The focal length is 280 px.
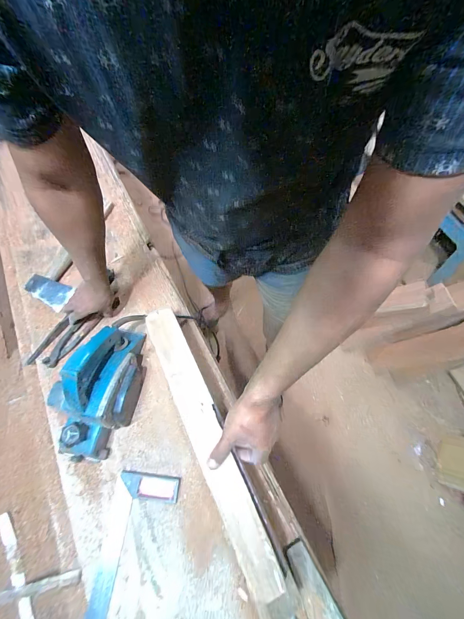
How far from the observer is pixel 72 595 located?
0.478 metres

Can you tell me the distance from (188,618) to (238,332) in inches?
38.21

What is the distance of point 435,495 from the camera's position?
1002 mm

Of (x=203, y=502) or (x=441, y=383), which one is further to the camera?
(x=441, y=383)

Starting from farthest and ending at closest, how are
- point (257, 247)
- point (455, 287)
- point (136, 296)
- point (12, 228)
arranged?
point (455, 287)
point (12, 228)
point (136, 296)
point (257, 247)

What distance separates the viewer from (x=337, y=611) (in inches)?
17.04

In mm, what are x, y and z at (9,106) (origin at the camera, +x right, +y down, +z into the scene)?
(-201, -183, 250)

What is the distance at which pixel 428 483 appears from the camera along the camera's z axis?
1.021 metres

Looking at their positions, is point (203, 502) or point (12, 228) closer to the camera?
point (203, 502)

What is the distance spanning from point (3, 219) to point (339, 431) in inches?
56.91

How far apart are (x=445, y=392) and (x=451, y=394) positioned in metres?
0.023

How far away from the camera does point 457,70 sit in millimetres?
153

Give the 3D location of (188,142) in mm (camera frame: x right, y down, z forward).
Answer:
(-42, -159, 264)

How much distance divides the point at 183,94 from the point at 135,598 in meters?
0.718

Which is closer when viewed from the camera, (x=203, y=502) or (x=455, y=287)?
(x=203, y=502)

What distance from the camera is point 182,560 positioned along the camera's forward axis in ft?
1.598

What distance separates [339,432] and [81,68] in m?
1.299

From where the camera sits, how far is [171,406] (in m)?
0.601

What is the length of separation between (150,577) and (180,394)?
321 millimetres

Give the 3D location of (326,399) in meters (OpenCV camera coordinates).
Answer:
(0.414, 0.393, 1.210)

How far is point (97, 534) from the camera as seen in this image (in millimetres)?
512

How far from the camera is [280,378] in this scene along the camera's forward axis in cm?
35.2

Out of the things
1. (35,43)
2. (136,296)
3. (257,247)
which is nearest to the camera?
(35,43)
